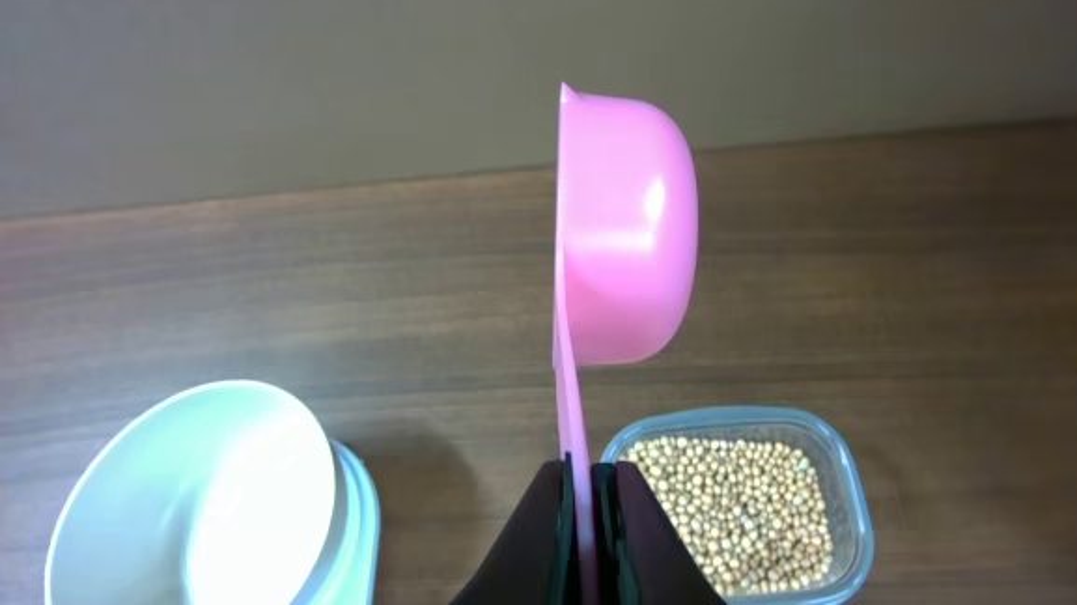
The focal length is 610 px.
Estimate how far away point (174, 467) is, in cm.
40.5
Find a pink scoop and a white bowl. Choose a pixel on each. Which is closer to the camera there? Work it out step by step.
Pink scoop: pixel (624, 168), depth ≈ 11.7 cm
White bowl: pixel (196, 510), depth ≈ 41.2 cm
Depths: 11.7 < 41.2
Closer to the camera: pink scoop
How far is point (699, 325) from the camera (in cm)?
50.8
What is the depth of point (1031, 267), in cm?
51.3
